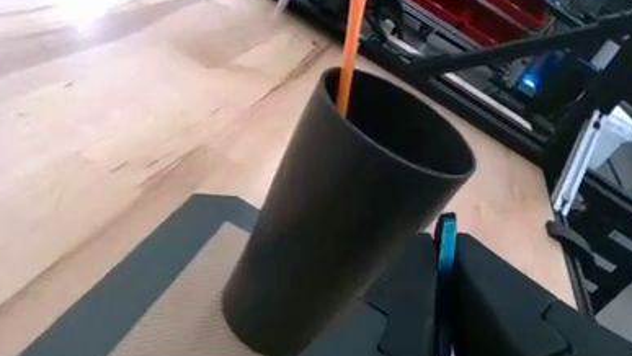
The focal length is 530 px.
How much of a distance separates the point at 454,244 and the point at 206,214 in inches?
10.14

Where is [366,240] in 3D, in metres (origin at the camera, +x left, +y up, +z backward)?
(-0.022, -0.027, -0.224)

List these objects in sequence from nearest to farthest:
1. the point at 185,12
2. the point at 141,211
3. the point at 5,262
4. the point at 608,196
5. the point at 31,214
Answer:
the point at 5,262, the point at 31,214, the point at 141,211, the point at 185,12, the point at 608,196

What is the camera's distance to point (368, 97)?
0.265m

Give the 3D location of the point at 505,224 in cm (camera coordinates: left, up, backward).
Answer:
(-19.7, -4.8, -52.9)

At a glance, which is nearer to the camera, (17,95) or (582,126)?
(17,95)

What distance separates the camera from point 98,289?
266mm

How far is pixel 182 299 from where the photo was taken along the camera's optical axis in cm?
28.1

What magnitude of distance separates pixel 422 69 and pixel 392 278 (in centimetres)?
68.2

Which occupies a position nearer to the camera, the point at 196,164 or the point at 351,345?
the point at 351,345

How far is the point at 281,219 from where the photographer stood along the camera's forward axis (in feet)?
0.788

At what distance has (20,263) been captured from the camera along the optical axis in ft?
0.851

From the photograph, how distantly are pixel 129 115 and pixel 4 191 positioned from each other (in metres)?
0.112

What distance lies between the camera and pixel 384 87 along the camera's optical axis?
10.39 inches

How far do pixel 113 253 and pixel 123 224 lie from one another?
2.3 centimetres

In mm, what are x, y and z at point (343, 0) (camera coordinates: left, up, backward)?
(-39, 239, -711)

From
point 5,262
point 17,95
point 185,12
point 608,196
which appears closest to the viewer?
point 5,262

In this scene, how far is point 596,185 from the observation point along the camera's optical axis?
2.375ft

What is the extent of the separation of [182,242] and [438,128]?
0.515ft

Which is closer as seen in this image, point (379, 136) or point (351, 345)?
point (351, 345)

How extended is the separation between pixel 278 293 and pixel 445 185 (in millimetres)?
96

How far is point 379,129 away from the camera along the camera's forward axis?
0.272m

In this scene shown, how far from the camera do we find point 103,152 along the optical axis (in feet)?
1.122
